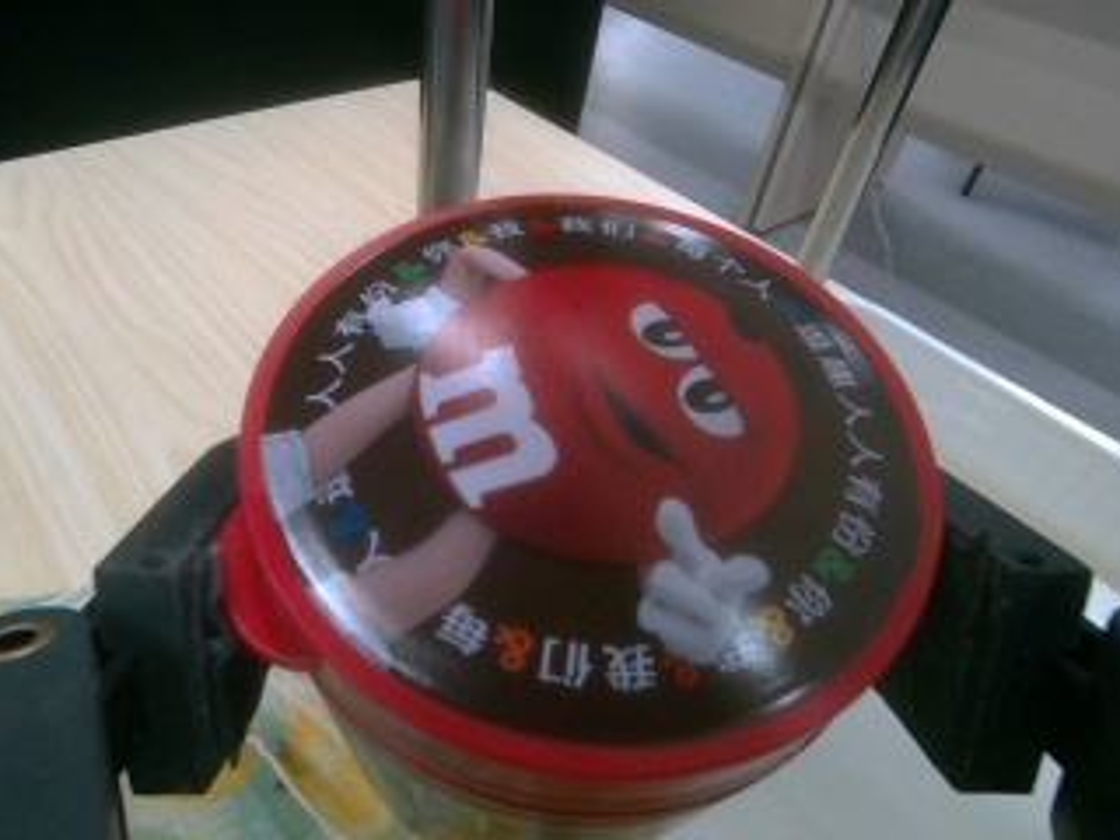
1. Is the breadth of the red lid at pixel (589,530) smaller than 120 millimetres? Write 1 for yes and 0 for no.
1
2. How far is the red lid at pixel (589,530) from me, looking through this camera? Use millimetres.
68 millimetres
